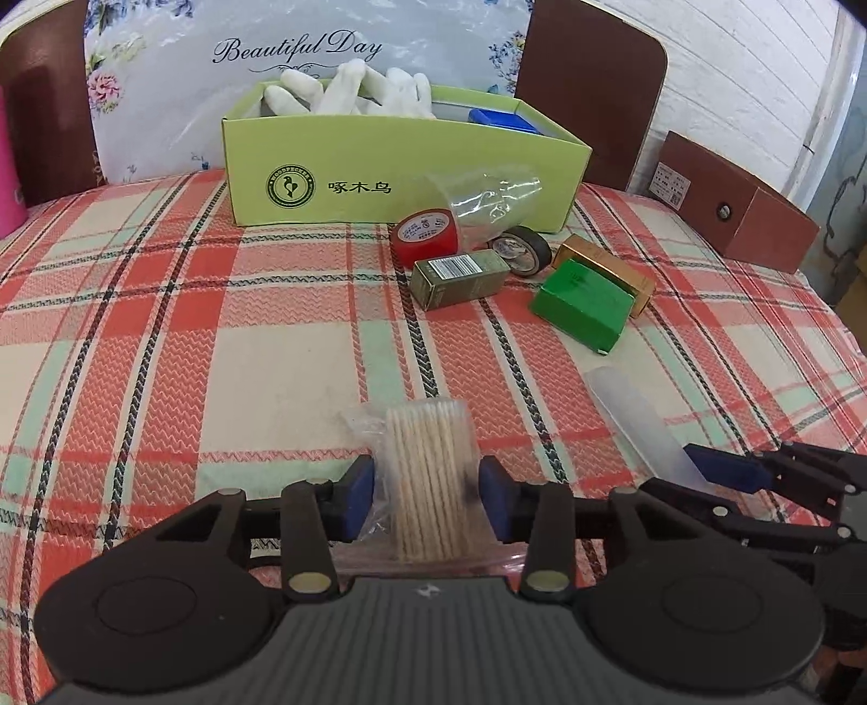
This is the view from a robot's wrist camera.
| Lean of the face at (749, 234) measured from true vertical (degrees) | 1 |
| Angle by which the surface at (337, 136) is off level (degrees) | 88 |
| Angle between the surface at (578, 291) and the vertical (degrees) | 89 |
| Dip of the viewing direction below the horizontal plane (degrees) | 47 |
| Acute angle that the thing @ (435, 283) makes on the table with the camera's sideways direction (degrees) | 31 |
